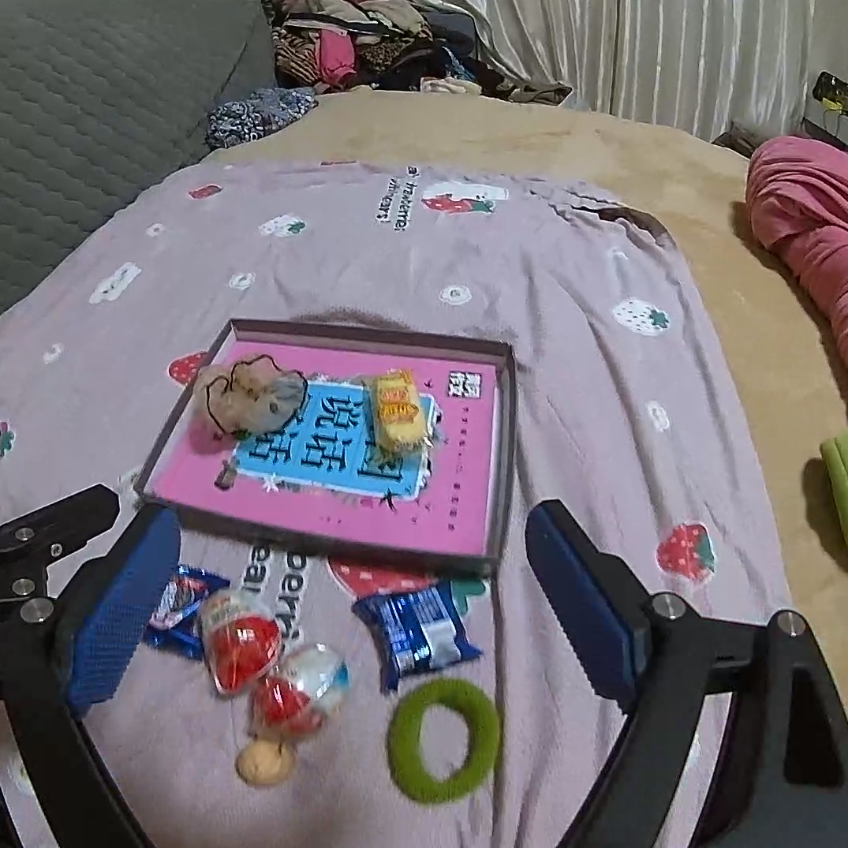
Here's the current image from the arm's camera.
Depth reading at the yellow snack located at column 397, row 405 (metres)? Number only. 0.422
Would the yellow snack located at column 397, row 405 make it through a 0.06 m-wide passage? yes
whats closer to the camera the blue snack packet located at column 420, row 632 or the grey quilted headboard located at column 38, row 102 blue snack packet
